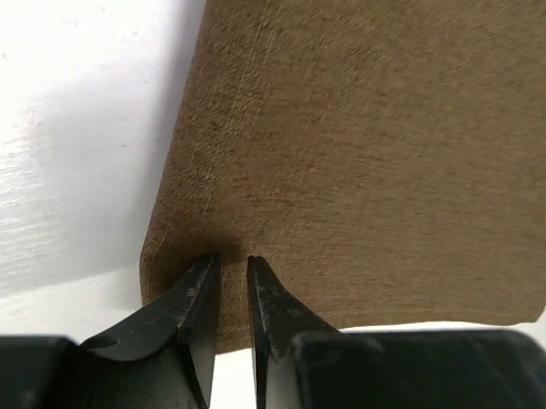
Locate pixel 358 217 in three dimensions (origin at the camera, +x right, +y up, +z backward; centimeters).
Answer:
(3.3, -0.5, -16.4)

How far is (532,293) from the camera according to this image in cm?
24.2

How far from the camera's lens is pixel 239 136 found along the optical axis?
5.04 inches

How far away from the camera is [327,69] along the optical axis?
0.13 metres

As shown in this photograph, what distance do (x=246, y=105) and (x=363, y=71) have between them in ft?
0.13

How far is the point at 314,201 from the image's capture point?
0.15 metres

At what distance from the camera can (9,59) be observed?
0.10 m

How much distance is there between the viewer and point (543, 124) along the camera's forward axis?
0.17m

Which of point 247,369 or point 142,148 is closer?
point 142,148

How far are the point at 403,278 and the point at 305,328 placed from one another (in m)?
0.12

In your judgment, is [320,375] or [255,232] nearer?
[320,375]

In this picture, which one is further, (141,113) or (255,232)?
(255,232)

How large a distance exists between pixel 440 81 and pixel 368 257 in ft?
0.24

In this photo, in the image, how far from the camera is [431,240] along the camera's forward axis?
187 mm

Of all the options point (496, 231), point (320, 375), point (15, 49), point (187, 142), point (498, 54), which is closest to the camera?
point (320, 375)

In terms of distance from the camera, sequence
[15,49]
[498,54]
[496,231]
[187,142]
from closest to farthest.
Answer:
1. [15,49]
2. [187,142]
3. [498,54]
4. [496,231]

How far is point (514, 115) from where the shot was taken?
16.6 centimetres

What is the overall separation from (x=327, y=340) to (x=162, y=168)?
10.6 centimetres

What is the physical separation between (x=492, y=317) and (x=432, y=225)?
0.10 m

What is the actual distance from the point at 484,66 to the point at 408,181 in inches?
1.84

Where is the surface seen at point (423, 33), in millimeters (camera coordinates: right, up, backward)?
(47, 53, -133)

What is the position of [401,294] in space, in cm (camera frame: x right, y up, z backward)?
(6.0, -4.3, -19.9)

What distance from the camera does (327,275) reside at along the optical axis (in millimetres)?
174
